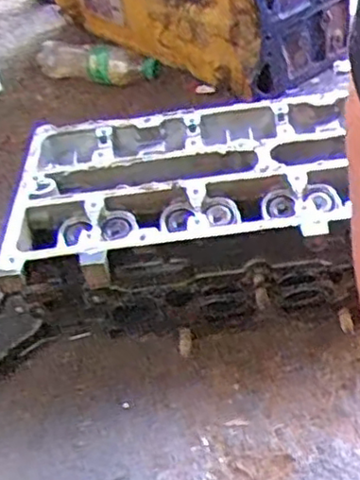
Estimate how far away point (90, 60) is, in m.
0.971
